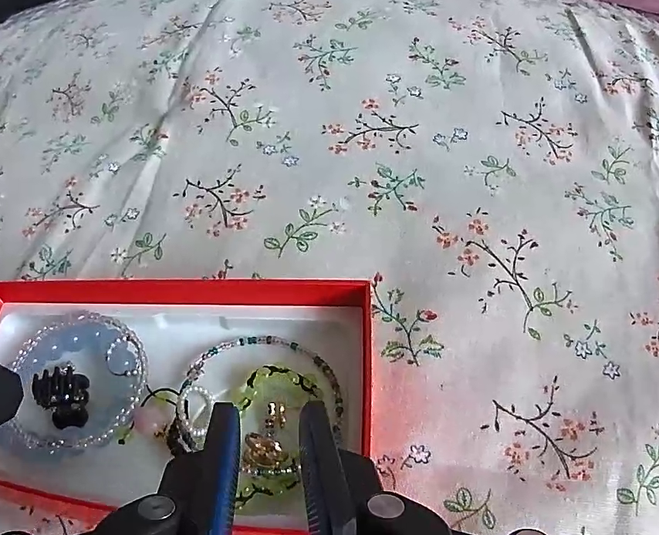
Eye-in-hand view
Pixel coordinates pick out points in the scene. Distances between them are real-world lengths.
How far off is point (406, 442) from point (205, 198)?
180 millimeters.
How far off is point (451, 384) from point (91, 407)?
150 millimeters.
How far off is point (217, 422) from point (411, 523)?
53 millimeters.
